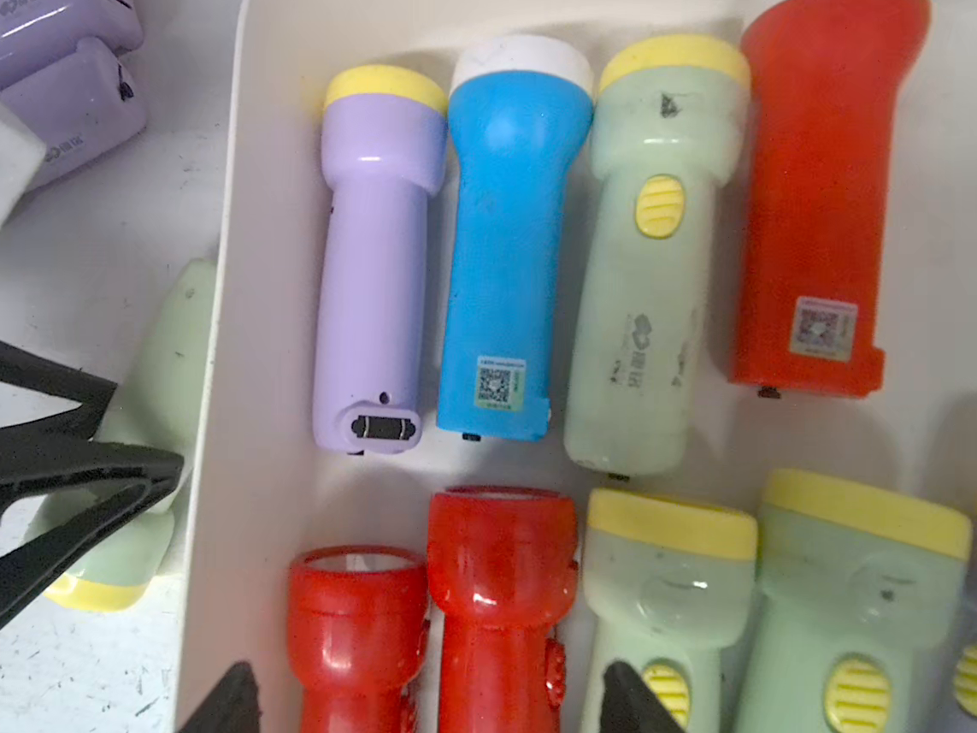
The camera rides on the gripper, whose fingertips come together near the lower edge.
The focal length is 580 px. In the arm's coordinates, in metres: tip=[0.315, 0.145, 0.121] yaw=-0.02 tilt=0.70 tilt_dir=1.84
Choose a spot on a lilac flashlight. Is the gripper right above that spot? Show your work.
Lilac flashlight: at (386, 104)
Spot straight below the gripper: (489, 613)
Offset right in the image ≈ -0.032 m
Offset up in the image ≈ 0.147 m
Image right, in the arm's axes = (cos(yaw), sin(yaw)) = (cos(-0.02), sin(-0.02)) = (1.000, -0.020)
Image up, in the arm's axes = (-sin(yaw), cos(yaw)) = (0.020, 1.000)
Move = offset right · image right + offset up · image up = -0.032 · (1.000, -0.020) + 0.147 · (0.020, 1.000) = (-0.029, 0.148) m
Goal = tip + move = (0.315, 0.145) + (-0.029, 0.148) = (0.286, 0.293) m
Length of the move = √((-0.029)² + 0.148²) = 0.151 m
Lined up (within 0.02 m)? 0.151 ≥ 0.02, so no
